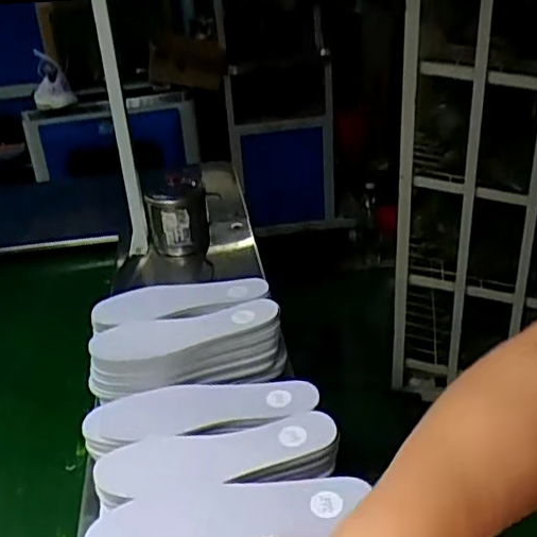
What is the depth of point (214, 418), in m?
0.685
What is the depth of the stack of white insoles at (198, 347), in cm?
79.4
